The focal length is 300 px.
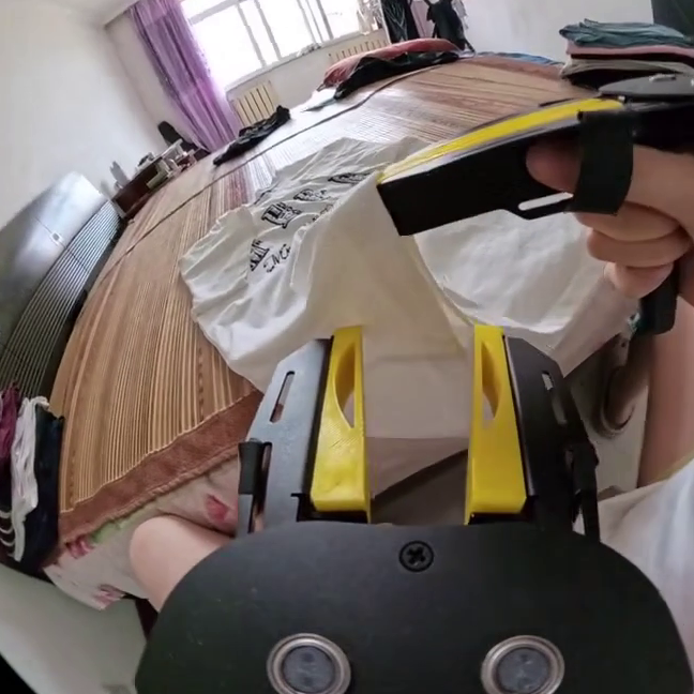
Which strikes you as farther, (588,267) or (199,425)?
(199,425)

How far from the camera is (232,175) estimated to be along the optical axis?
4.978 ft

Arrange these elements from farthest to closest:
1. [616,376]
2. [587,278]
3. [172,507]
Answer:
[616,376] > [172,507] > [587,278]

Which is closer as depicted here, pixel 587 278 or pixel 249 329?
pixel 587 278

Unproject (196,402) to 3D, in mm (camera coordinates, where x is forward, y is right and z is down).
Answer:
(608, -322, 117)

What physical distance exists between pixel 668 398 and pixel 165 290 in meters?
1.444

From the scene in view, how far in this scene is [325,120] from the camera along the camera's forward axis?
1497mm

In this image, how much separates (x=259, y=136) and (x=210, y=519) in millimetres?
2321

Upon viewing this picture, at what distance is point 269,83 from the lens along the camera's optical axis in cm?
509.8

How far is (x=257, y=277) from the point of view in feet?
2.460

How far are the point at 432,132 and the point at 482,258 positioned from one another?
72.1 cm

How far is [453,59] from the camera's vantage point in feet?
4.577

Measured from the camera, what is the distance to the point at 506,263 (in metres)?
0.456

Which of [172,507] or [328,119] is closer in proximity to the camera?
[172,507]

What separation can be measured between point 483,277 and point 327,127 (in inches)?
56.78

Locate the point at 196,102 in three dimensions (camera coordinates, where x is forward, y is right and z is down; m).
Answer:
(4.806, -3.531, -4.963)

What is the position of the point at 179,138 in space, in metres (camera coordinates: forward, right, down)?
(5.230, -3.936, -4.332)

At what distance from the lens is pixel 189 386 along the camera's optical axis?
2.129 ft

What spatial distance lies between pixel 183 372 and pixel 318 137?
1.290 m

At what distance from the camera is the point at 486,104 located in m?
0.822

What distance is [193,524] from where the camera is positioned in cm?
49.2

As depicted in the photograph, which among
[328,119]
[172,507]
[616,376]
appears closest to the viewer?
[172,507]

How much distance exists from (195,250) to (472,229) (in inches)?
38.97
